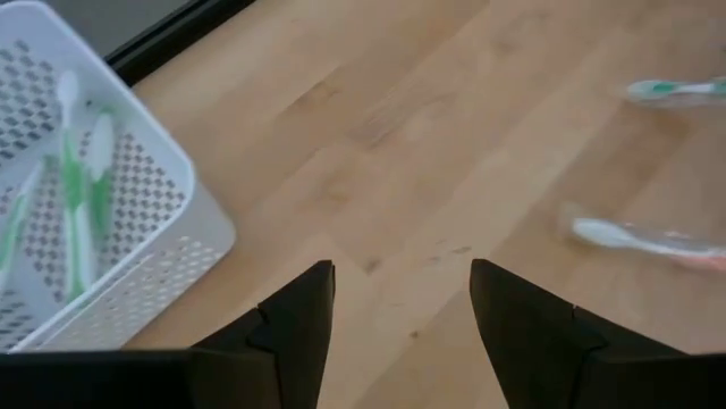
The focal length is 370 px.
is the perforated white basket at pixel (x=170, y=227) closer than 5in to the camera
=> no
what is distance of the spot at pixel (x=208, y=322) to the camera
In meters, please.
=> 0.233m
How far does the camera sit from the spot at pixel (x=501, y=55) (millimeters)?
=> 302mm
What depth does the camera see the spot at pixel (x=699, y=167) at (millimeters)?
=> 259mm
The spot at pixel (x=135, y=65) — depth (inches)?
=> 11.6in
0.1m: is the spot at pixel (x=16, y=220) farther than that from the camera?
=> yes
